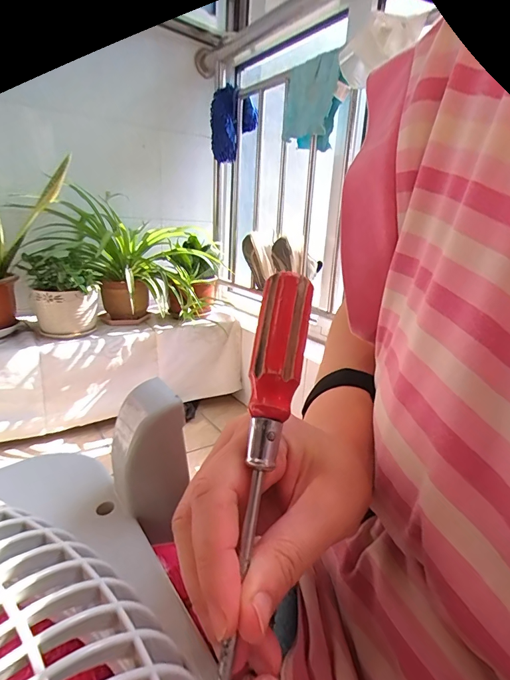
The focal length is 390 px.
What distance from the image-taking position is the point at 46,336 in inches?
41.38

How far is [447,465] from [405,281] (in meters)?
0.120

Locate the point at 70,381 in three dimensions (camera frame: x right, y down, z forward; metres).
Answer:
(-0.492, 0.111, 1.040)

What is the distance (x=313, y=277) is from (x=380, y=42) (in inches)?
22.11

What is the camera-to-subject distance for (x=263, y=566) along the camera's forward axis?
5.35 inches

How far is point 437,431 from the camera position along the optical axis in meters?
0.169

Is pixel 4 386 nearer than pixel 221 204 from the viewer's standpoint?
Yes

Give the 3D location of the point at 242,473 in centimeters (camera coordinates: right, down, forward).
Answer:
(-0.5, 5.0, 14.8)

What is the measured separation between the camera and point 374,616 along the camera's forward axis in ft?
0.679

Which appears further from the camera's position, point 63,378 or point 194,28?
point 194,28

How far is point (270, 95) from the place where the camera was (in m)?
1.166

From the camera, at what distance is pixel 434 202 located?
21.9cm

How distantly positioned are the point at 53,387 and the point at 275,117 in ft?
3.391

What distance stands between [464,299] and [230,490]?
0.434 feet

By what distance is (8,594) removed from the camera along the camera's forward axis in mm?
111

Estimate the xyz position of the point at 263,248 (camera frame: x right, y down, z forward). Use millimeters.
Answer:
(26, -287, 1214)

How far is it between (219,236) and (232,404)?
24.79 inches

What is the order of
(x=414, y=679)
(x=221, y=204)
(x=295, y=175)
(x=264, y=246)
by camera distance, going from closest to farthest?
(x=414, y=679), (x=295, y=175), (x=264, y=246), (x=221, y=204)

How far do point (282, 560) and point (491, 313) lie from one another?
132 millimetres

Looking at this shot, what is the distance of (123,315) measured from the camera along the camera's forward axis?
120.5 cm

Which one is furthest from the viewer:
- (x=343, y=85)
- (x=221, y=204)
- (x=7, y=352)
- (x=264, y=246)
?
(x=221, y=204)

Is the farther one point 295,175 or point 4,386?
point 295,175

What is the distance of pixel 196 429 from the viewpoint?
1151 millimetres
